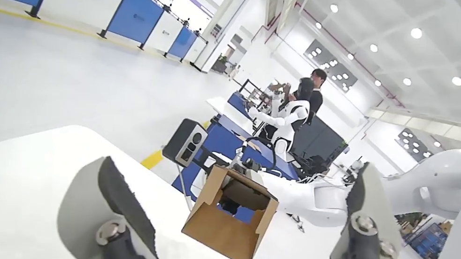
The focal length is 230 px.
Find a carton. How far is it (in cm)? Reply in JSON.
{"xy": [231, 229], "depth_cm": 24.1}
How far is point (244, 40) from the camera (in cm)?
712.3
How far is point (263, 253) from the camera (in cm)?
215.5
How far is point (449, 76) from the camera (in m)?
5.634
